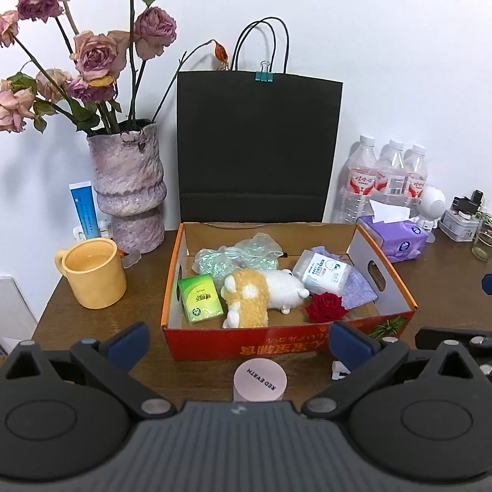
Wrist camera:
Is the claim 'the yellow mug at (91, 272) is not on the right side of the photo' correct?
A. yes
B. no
A
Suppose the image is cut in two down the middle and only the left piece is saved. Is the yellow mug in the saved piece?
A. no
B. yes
B
